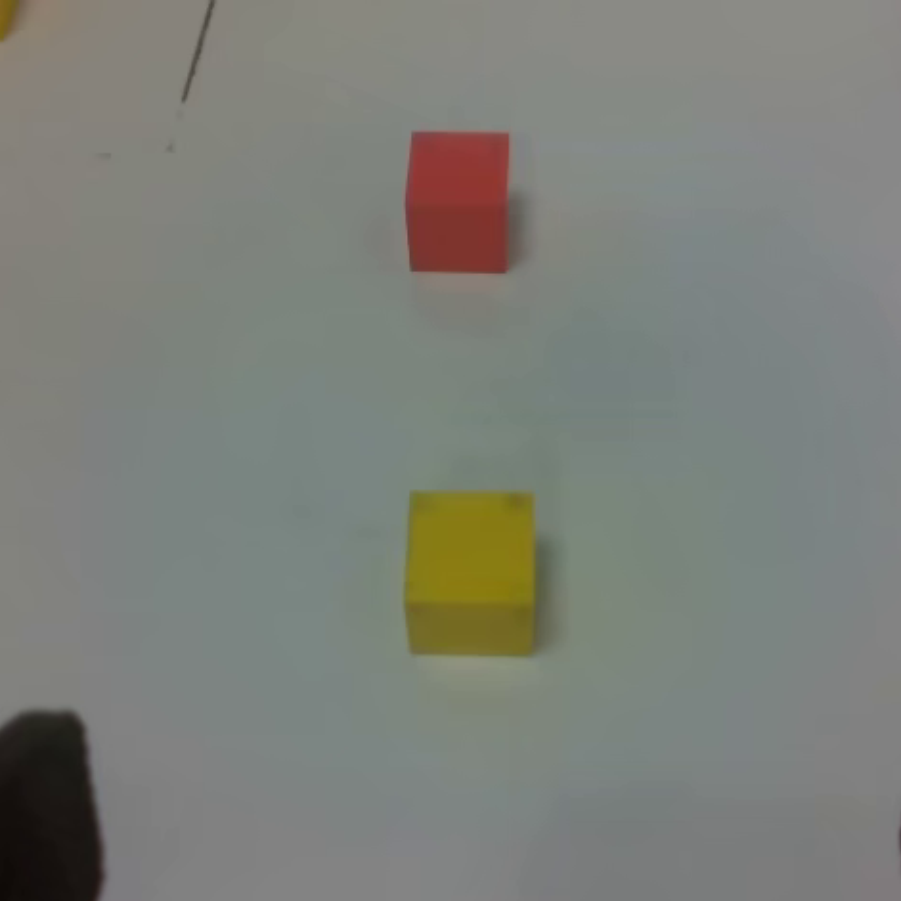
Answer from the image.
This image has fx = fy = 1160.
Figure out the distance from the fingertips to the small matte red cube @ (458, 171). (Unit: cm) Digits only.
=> 36.4
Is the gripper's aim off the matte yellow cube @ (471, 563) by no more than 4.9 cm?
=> nope
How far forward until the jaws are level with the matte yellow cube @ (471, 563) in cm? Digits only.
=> 21.5
